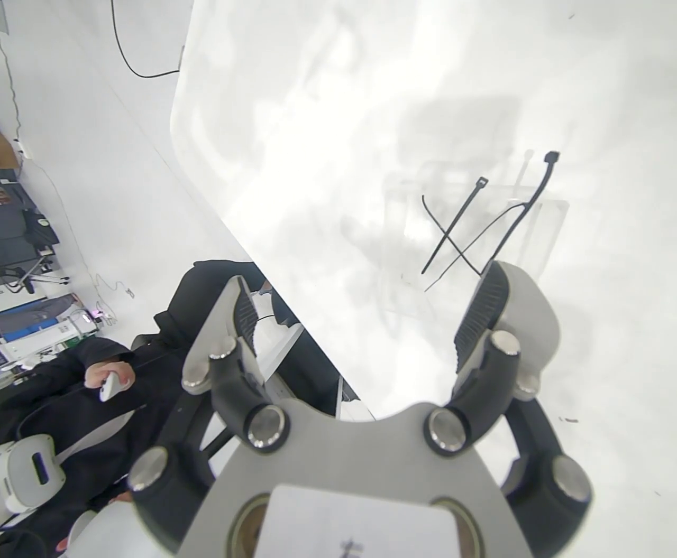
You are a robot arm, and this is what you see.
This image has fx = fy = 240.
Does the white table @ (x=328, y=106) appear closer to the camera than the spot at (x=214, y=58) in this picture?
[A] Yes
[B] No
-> A
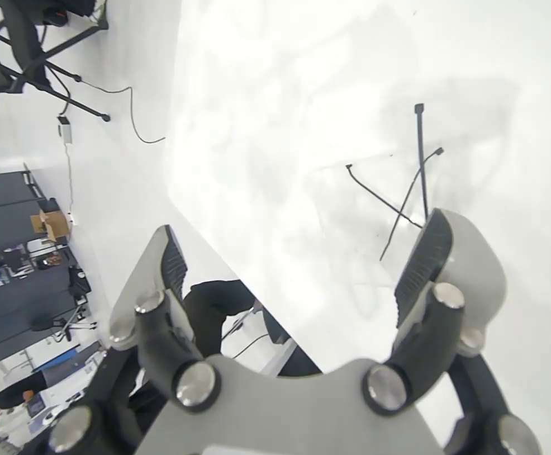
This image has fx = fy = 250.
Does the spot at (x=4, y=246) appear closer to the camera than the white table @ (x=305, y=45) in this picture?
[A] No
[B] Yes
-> A
